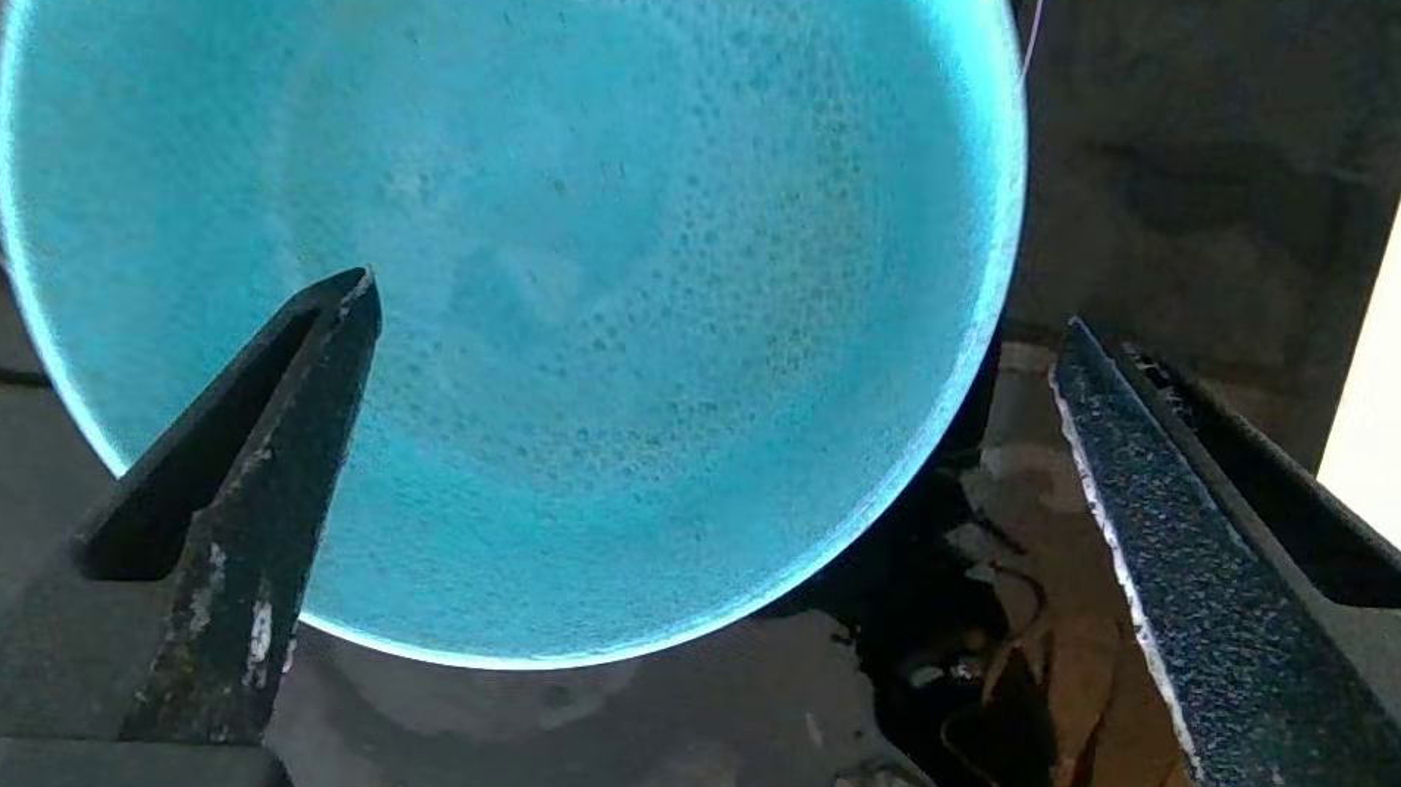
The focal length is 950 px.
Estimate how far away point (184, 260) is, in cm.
13.0
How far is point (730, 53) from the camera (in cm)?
14.3
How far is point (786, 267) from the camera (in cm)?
14.6
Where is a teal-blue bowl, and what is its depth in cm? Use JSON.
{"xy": [507, 212], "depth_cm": 15.0}
